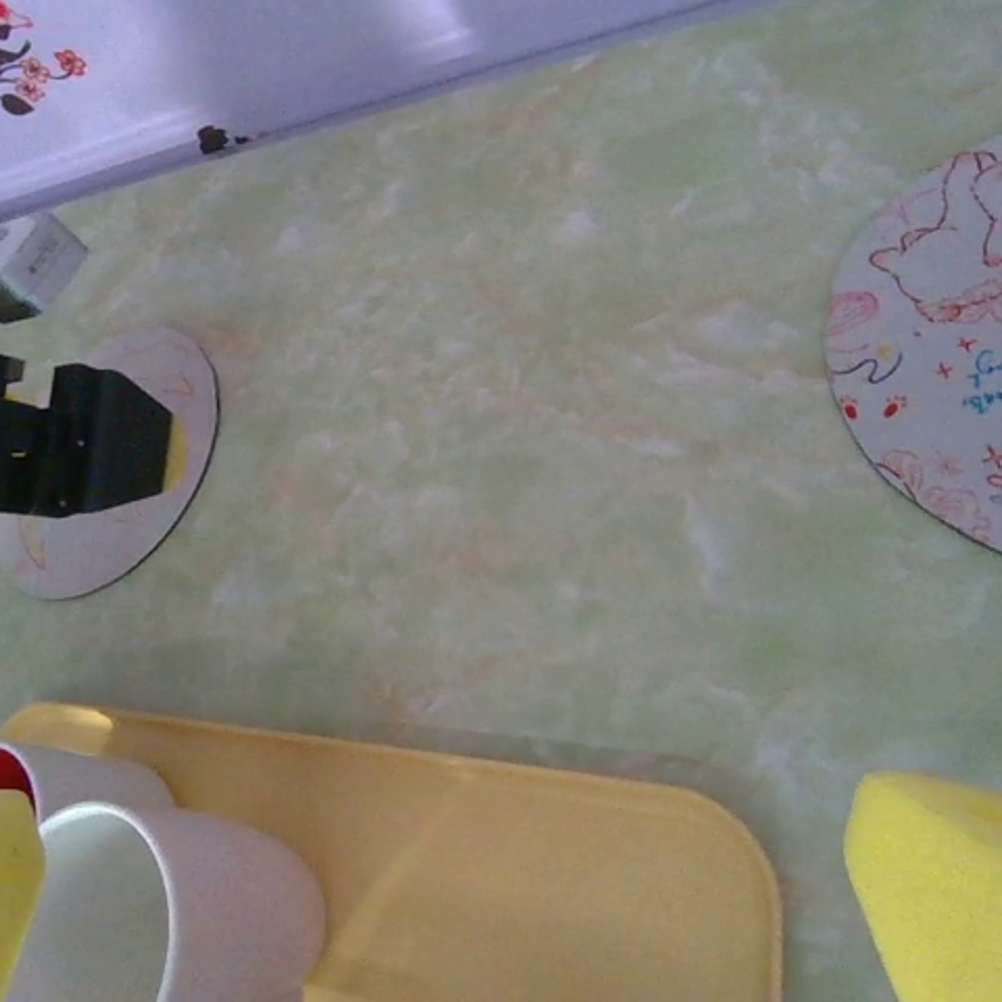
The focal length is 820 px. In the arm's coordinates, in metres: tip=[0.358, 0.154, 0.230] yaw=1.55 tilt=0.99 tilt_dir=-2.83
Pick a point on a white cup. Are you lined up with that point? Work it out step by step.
White cup: at (57, 777)
Where the gripper would land if it went straight down: (736, 879)
Gap right in the image ≈ -0.234 m
Gap up in the image ≈ 0.040 m
Image right, in the arm's axes = (cos(yaw), sin(yaw)) = (cos(1.55), sin(1.55)) = (0.021, 1.000)
Image up, in the arm's axes = (-sin(yaw), cos(yaw)) = (-1.000, 0.021)
Move = gap right × image right + gap up × image up = -0.234 × (0.021, 1.000) + 0.040 × (-1.000, 0.021) = (-0.045, -0.233) m
Target = tip + move = (0.358, 0.154) + (-0.045, -0.233) = (0.313, -0.079) m
Length of the move = √((-0.045)² + (-0.233)²) = 0.237 m
Lined up (within 0.02 m)? 0.237 ≥ 0.02, so no
